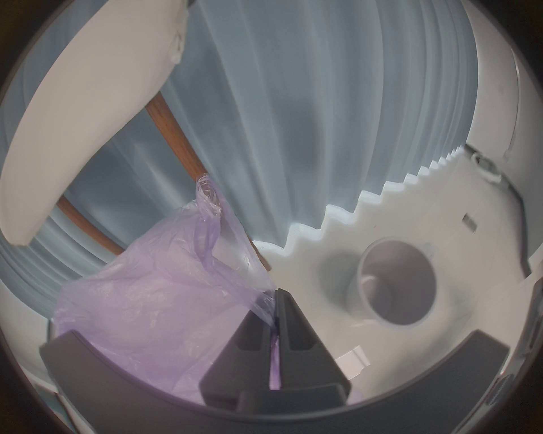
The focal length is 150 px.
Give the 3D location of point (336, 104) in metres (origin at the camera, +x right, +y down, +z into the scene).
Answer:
(0.196, -0.337, 0.346)

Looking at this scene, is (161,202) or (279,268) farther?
(279,268)

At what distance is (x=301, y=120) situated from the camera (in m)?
0.312

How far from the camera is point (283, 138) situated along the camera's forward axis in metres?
0.374

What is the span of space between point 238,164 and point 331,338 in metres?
0.608

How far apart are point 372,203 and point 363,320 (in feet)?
1.888

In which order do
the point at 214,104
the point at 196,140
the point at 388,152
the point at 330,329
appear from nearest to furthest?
the point at 214,104, the point at 196,140, the point at 330,329, the point at 388,152

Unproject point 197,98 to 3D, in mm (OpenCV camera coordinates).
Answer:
(-153, -246, 232)

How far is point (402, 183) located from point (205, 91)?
1.071 m

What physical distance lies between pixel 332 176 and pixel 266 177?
34.0 centimetres

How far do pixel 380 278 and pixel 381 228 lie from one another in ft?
0.843

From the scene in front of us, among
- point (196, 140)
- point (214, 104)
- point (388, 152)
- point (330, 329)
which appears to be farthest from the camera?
point (388, 152)

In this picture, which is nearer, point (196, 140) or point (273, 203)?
point (196, 140)

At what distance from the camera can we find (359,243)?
57.6cm

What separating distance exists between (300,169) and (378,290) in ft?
1.711

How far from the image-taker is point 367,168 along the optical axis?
0.467 metres

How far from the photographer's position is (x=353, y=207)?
62.7 cm

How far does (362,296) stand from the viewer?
10.21 inches

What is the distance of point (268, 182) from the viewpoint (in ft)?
1.233

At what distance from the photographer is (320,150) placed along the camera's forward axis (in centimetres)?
35.1

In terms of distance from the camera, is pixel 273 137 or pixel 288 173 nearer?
pixel 273 137

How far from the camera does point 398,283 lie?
0.366 m

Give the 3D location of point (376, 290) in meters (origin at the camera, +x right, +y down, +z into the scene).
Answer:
(0.391, 0.275, 0.434)
